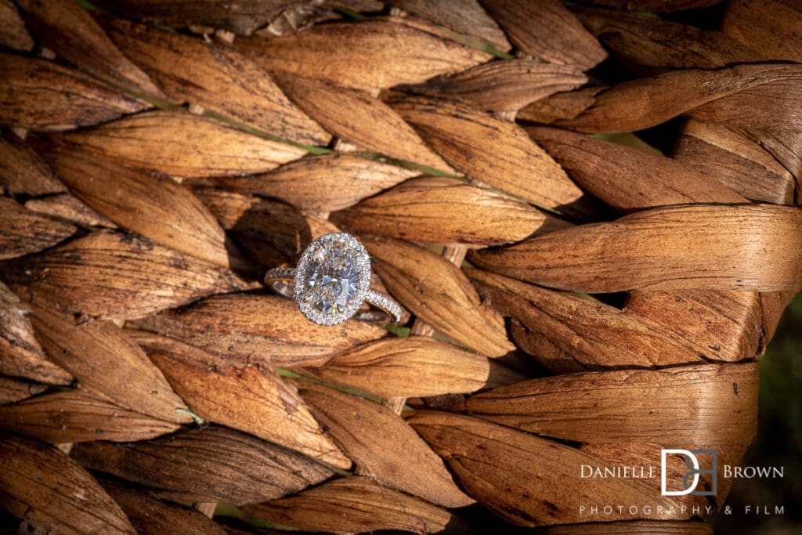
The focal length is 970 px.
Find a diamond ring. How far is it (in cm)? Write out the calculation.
Location: (332, 280)
Edge pixels: (269, 269), (399, 305)
Apparent span = sqrt((399 - 269)**2 + (305 - 269)**2) = 135 px
Physical span ~ 1.9 cm
Distance = focal length * physical span / apparent span = 970 * 1.9 / 135 = 13.7 cm
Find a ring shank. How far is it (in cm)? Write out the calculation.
Location: (372, 297)
Edge pixels: (265, 276), (402, 311)
Apparent span = sqrt((402 - 265)**2 + (311 - 276)**2) = 141 px
Physical span ~ 2.0 cm
Distance = focal length * physical span / apparent span = 970 * 2.0 / 141 = 13.8 cm
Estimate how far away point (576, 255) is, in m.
0.131
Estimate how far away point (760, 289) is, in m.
0.125
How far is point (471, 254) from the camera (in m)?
0.139
